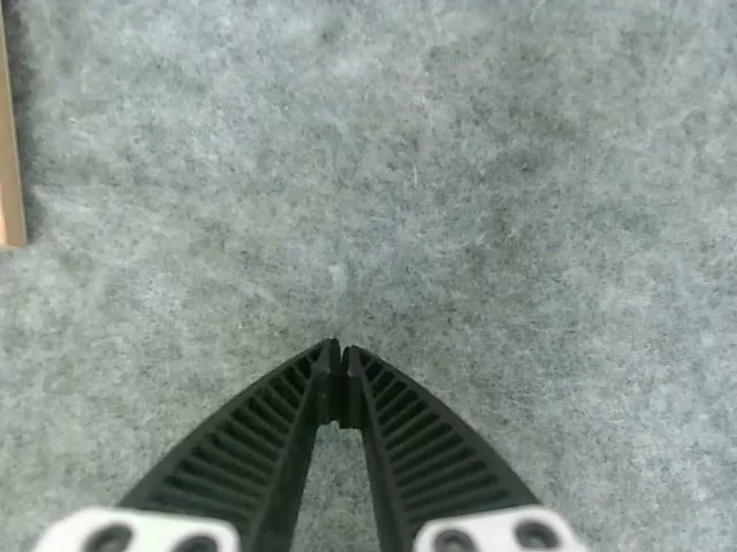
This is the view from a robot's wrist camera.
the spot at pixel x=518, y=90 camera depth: 14.7 cm
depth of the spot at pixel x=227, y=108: 13.8 cm
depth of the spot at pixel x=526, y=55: 14.8 cm
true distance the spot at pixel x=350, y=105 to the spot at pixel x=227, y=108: 3.3 cm
